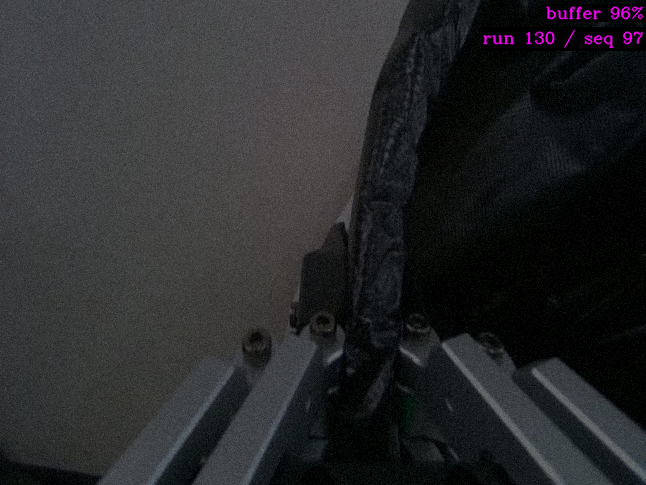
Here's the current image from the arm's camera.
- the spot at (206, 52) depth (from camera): 33 cm.
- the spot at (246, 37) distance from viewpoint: 33 cm.
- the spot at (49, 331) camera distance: 39 cm.
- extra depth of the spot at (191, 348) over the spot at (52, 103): 7 cm.
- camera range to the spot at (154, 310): 39 cm.
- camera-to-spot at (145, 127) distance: 34 cm.
